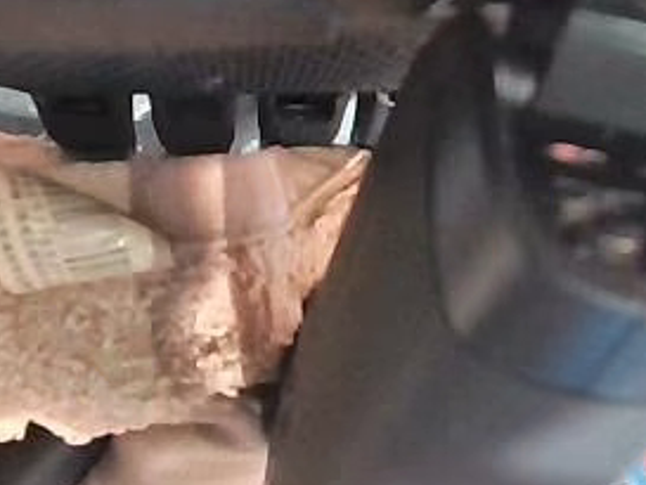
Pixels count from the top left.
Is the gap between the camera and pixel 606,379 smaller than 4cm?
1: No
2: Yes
1
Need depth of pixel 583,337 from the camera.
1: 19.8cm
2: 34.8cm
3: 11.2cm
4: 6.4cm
4
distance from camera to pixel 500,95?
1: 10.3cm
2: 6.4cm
2
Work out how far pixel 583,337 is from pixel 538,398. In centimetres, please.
0.9cm
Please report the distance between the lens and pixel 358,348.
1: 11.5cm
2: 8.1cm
2
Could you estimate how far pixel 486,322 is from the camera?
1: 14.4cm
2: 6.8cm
2
